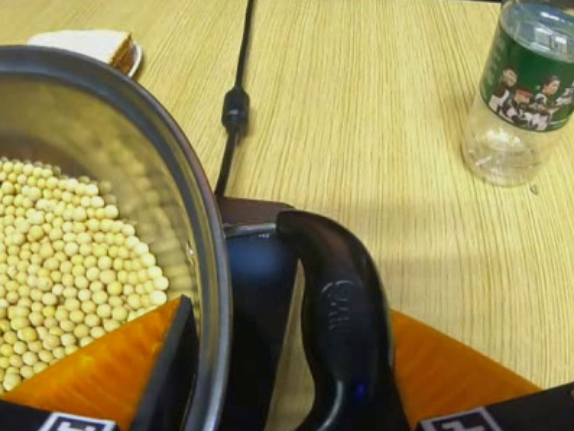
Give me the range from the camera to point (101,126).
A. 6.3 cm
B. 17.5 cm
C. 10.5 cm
B
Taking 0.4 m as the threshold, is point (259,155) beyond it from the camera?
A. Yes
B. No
B
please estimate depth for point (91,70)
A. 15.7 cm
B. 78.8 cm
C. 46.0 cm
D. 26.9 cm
A
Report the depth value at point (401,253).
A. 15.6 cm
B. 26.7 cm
B
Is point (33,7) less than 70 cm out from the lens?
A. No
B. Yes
B
